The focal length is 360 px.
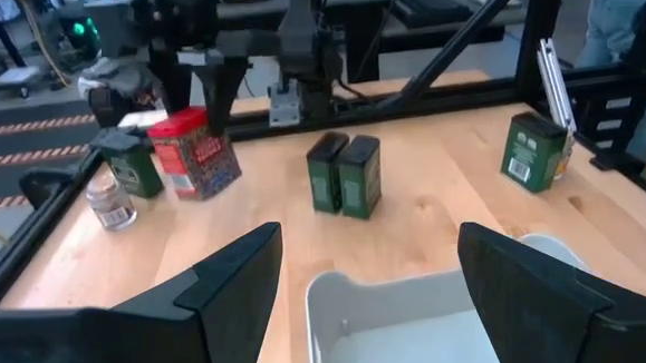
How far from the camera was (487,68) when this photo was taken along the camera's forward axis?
800 mm

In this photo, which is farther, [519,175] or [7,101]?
[7,101]

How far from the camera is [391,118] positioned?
0.610m

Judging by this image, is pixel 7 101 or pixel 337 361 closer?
pixel 337 361

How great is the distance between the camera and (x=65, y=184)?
20.24 inches

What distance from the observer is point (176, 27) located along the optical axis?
317mm

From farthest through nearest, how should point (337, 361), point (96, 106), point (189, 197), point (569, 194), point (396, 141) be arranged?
point (96, 106)
point (396, 141)
point (569, 194)
point (189, 197)
point (337, 361)

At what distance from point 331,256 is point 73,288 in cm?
27.1

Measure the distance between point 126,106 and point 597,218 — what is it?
2584 mm

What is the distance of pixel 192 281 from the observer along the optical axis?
7.0 centimetres

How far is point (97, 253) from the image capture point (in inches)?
16.61

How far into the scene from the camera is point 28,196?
52.5cm

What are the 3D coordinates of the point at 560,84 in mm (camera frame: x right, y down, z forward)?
(367, -151, 539)

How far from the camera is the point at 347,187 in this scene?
398mm

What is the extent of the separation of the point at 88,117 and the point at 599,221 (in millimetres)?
3327

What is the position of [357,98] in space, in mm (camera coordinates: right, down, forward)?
(63, -150, 651)

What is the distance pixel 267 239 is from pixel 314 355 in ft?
0.515

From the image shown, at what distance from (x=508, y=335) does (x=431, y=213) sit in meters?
0.346

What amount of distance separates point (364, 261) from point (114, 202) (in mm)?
304

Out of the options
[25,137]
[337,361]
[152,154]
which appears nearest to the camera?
[337,361]

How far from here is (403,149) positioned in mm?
531

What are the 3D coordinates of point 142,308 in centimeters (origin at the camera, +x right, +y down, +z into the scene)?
(-2.9, 2.1, 5.9)
